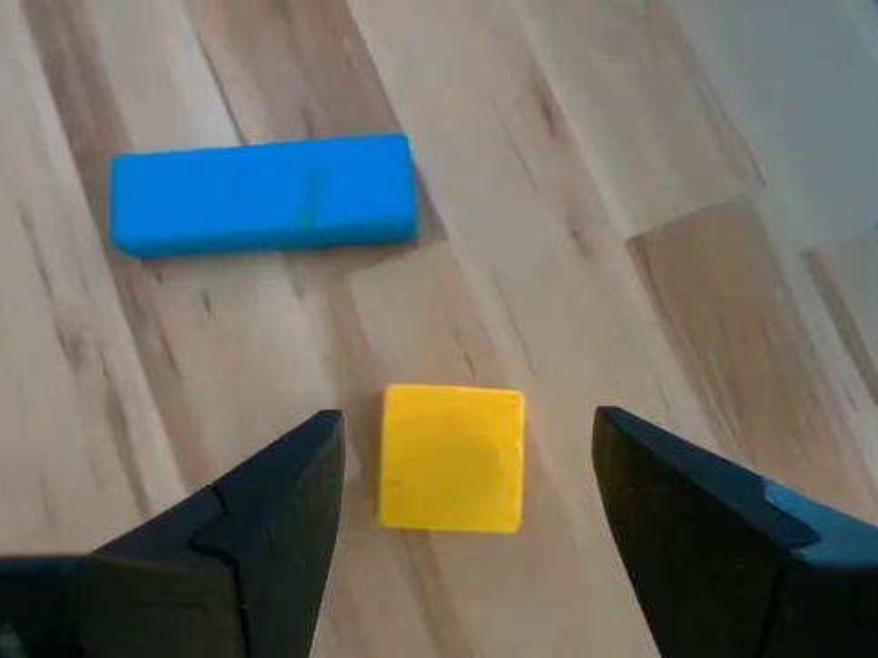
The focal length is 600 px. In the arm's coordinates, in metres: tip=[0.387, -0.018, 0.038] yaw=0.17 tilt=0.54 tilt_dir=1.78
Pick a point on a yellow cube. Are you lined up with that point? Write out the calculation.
Yellow cube: pixel (449, 459)
Going straight down, the gripper lands at: (467, 433)
Gap right in the picture: about -0.004 m
Gap up in the picture: about -0.006 m
Picture right, in the arm's axes = (cos(yaw), sin(yaw)) = (cos(0.17), sin(0.17)) = (0.986, 0.169)
Picture up, in the arm's axes = (-sin(yaw), cos(yaw)) = (-0.169, 0.986)
Move = gap right * picture right + gap up * picture up = -0.004 * (0.986, 0.169) + (-0.006) * (-0.169, 0.986) = (-0.003, -0.007) m
New position = tip + move = (0.387, -0.018) + (-0.003, -0.007) = (0.384, -0.025) m
Distance to move = sqrt((-0.003)^2 + (-0.007)^2) = 0.008 m
Lined up (within 0.02 m)? 0.008 < 0.02, so yes
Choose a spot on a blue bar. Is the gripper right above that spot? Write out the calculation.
Blue bar: pixel (264, 191)
Going straight down, the gripper lands at: (467, 433)
Gap right in the picture: about -0.051 m
Gap up in the picture: about 0.060 m
Picture right, in the arm's axes = (cos(yaw), sin(yaw)) = (cos(0.17), sin(0.17)) = (0.986, 0.169)
Picture up, in the arm's axes = (-sin(yaw), cos(yaw)) = (-0.169, 0.986)
Move = gap right * picture right + gap up * picture up = -0.051 * (0.986, 0.169) + 0.060 * (-0.169, 0.986) = (-0.060, 0.051) m
New position = tip + move = (0.387, -0.018) + (-0.060, 0.051) = (0.327, 0.033) m
Distance to move = sqrt((-0.060)^2 + 0.051^2) = 0.079 m
Lined up (within 0.02 m)? 0.079 >= 0.02, so no
